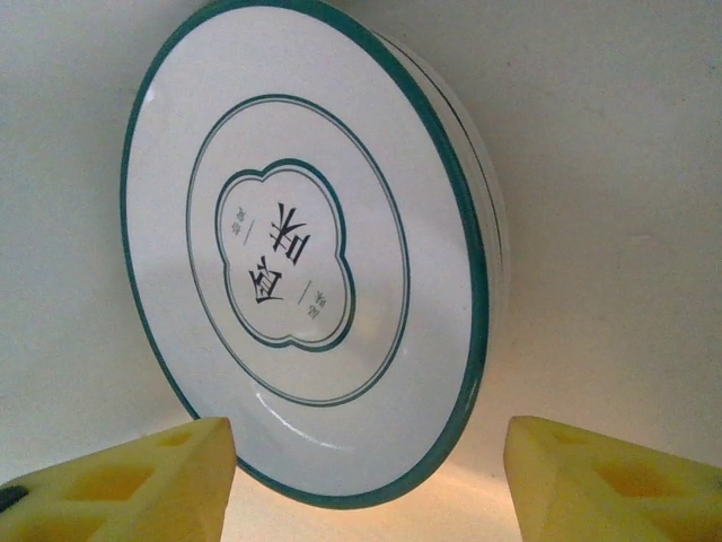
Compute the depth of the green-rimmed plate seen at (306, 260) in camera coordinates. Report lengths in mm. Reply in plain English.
Relative to the camera, the green-rimmed plate seen at (306, 260) sits at a depth of 156 millimetres.

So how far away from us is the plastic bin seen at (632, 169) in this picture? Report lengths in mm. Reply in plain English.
Measured from the camera, the plastic bin seen at (632, 169) is 130 millimetres away.

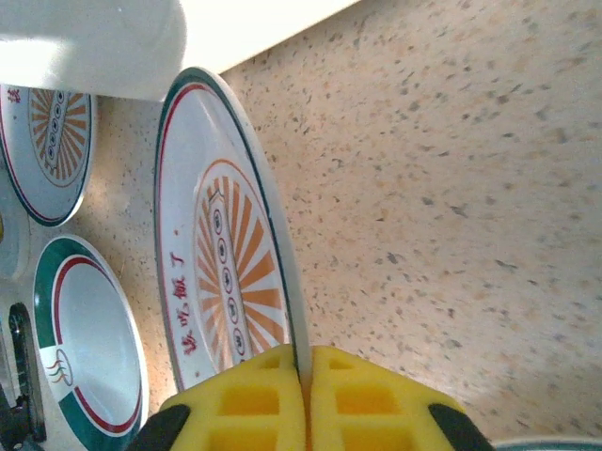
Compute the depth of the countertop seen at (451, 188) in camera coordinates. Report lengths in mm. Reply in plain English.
Relative to the camera, the countertop seen at (451, 188) sits at a depth of 130 millimetres.

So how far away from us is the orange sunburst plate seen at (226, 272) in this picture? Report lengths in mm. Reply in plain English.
Measured from the camera, the orange sunburst plate seen at (226, 272) is 159 millimetres away.

